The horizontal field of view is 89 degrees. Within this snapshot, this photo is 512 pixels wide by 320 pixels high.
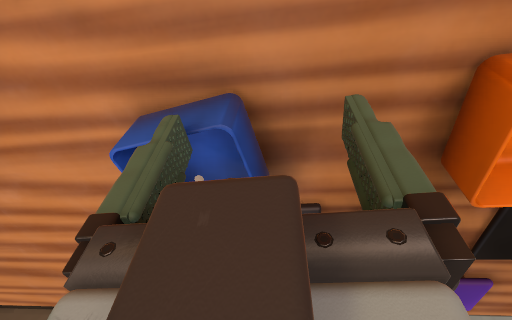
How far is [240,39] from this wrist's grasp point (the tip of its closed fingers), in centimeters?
6.4

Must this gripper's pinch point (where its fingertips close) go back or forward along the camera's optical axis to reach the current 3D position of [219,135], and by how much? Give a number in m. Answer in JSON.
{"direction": "forward", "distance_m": 0.065}

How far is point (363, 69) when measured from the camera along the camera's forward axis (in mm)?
180

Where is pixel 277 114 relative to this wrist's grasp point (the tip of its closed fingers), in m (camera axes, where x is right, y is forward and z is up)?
(0.014, 0.051, 0.016)

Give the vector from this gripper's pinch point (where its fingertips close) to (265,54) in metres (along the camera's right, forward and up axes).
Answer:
(0.003, 0.022, 0.052)

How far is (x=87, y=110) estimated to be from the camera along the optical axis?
8.63 inches

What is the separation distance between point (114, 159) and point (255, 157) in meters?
0.102

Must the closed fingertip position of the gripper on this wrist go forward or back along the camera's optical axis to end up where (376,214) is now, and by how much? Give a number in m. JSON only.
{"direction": "back", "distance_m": 0.086}

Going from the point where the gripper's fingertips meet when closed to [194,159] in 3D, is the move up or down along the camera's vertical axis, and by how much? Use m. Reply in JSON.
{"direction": "down", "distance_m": 0.020}

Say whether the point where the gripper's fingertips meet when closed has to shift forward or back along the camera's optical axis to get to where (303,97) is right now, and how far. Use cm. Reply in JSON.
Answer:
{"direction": "forward", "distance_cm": 4.0}

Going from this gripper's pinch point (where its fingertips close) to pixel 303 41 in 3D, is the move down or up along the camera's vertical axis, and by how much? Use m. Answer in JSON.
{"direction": "up", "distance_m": 0.058}

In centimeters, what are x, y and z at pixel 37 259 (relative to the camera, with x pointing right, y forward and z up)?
(-33.7, 40.0, -15.4)

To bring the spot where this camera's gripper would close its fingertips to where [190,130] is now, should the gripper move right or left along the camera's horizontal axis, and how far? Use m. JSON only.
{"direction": "left", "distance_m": 0.045}

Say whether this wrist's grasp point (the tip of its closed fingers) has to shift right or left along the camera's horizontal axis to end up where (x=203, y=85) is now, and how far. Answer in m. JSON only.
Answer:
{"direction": "left", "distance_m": 0.043}

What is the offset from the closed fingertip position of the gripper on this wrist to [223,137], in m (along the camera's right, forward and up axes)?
(-0.031, 0.066, -0.002)

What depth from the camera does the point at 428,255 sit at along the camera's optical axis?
0.060m

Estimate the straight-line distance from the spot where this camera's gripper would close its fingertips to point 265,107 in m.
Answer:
0.052

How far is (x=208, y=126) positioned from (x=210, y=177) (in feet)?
0.334

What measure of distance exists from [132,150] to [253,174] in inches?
3.89

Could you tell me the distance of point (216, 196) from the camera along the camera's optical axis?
2.13 inches
